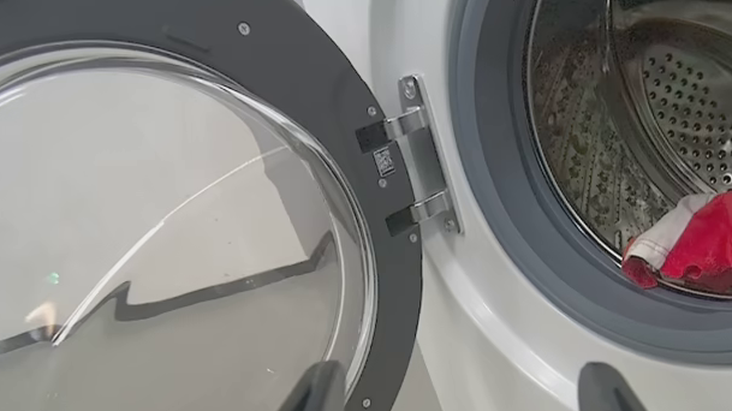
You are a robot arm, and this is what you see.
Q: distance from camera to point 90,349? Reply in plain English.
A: The camera sees point 90,349 at a depth of 37.6 centimeters.
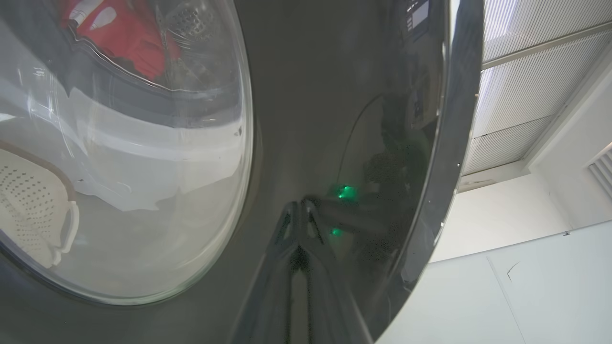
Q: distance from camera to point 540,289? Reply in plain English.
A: The camera sees point 540,289 at a depth of 95.9 centimeters.
